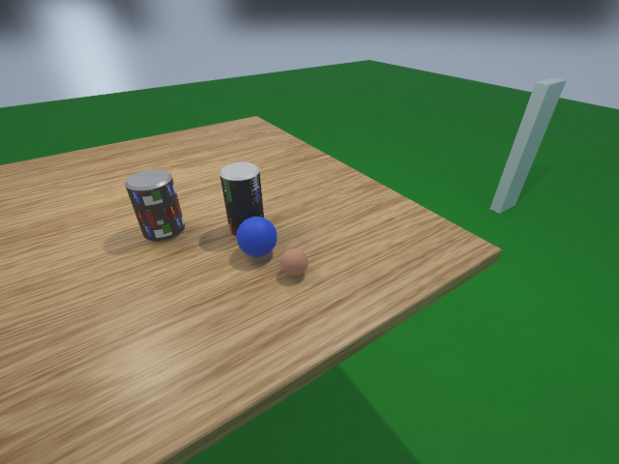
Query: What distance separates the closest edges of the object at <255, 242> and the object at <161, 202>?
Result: Approximately 12.4 centimeters.
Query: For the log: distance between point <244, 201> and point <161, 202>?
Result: Approximately 13.8 centimeters.
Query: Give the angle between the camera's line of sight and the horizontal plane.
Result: Approximately 36°.
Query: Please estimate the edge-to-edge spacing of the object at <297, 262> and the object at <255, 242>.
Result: Approximately 2.7 centimeters.
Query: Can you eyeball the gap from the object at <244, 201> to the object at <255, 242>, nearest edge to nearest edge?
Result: Approximately 1.0 centimeters.
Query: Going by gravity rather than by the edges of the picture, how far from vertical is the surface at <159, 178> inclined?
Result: Approximately 88°.
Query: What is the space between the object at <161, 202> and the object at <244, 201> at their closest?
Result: Approximately 8.3 centimeters.
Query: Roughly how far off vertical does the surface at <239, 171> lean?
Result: Approximately 90°.
